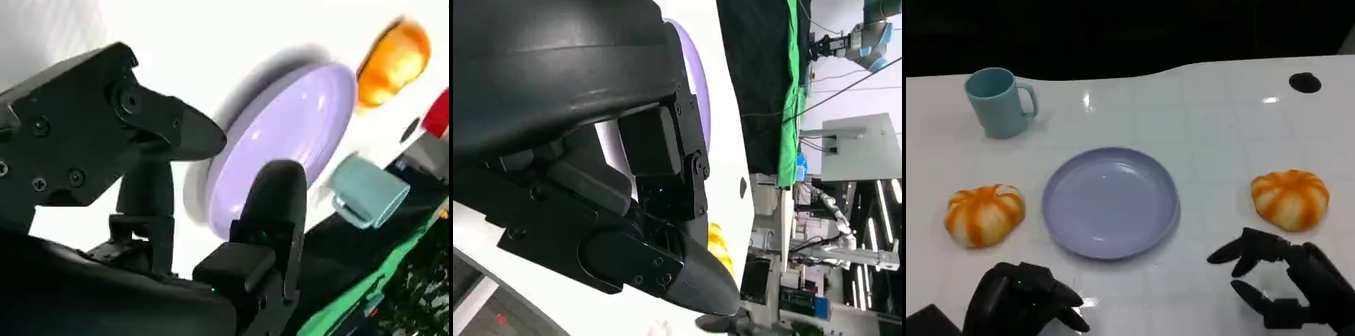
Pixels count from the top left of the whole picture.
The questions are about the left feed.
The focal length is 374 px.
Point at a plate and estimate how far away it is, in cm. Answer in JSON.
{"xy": [290, 134], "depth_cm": 36.7}
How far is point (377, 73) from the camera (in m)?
0.393
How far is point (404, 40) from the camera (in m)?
0.380
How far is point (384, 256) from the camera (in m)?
1.045
